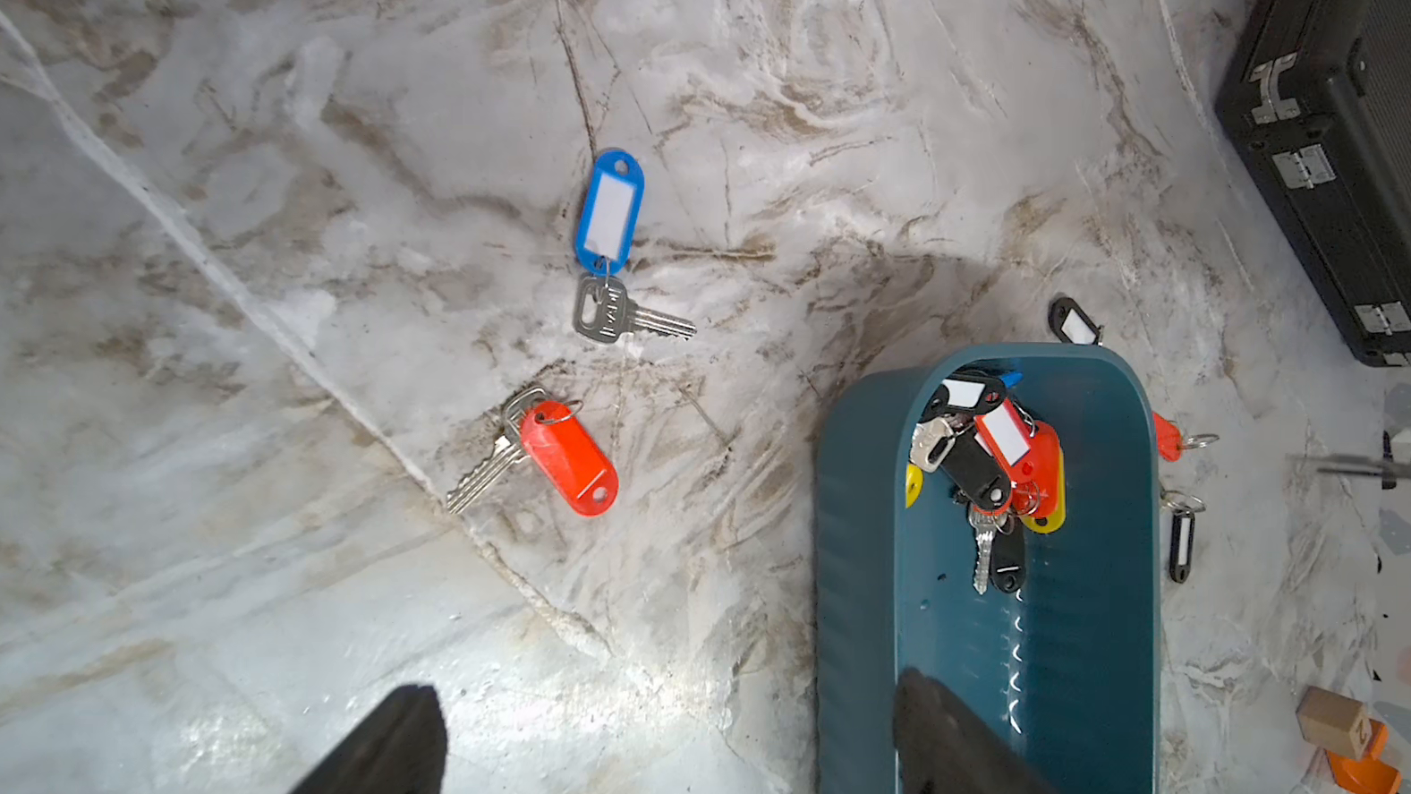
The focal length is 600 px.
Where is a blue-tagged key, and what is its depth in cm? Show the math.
Location: (617, 179)
Edge pixels: (594, 275), (625, 152)
Apparent size = √((625 - 594)² + (275 - 152)²) = 127 px
Real size ≈ 4.8 cm
Distance from the camera = focal length · real size / apparent size = 600 · 4.8 / 127 = 22.7 cm
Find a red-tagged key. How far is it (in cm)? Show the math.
Location: (557, 440)
Edge pixels: (533, 408), (606, 509)
Apparent size = √((606 - 533)² + (509 - 408)²) = 125 px
Real size ≈ 4.7 cm
Distance from the camera = focal length · real size / apparent size = 600 · 4.7 / 125 = 22.6 cm
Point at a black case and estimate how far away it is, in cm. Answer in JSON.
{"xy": [1356, 100], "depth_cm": 37.7}
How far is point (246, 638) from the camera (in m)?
0.190
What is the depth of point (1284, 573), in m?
0.467
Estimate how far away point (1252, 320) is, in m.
0.445
